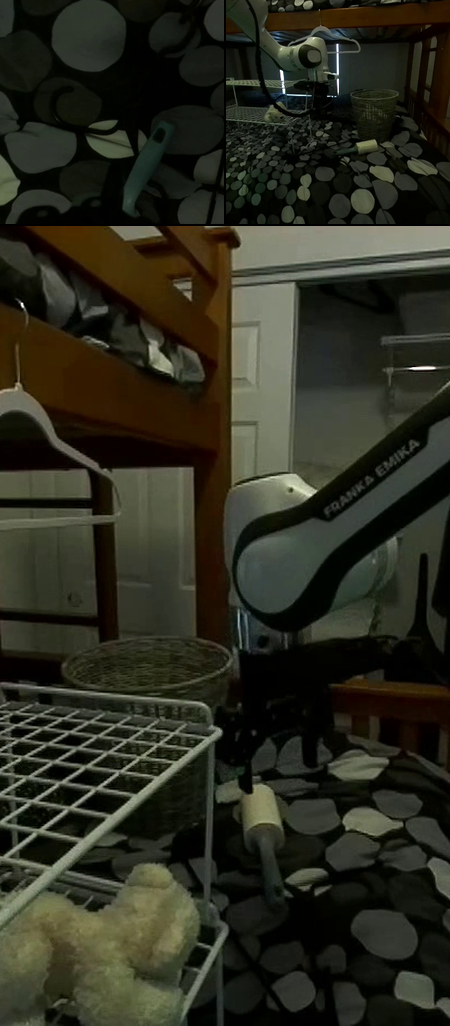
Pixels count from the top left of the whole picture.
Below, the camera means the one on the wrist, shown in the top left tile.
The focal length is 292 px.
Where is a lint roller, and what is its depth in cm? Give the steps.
Position in the image: (147, 171)
Edge pixels: (135, 162), (155, 171)
Apparent size = √((155 - 135)² + (171 - 162)²) = 22 px
True size ≈ 2.8 cm
Depth = focal length · true size / apparent size = 292 · 2.8 / 22 = 37.2 cm
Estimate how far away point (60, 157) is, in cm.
37.9
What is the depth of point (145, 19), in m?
0.337
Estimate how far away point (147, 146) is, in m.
0.365
